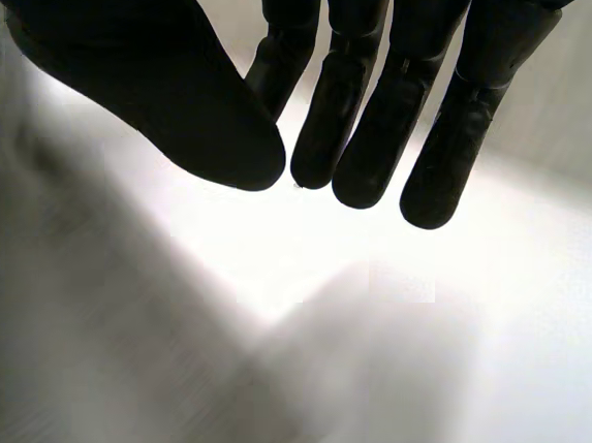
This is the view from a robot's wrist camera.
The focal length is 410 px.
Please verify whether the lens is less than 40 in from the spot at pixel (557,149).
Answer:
yep
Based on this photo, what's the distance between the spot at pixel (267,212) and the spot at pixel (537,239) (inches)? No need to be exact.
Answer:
Approximately 12 in.
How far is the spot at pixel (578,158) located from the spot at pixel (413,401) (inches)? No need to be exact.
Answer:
It comes to 17 in.
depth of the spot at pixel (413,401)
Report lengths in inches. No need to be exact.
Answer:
About 10 in.
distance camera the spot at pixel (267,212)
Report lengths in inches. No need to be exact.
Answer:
The depth is 14 in.
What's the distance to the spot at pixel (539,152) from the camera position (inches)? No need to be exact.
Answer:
The camera is 21 in from the spot at pixel (539,152).
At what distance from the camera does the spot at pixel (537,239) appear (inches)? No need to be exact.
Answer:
Approximately 17 in.
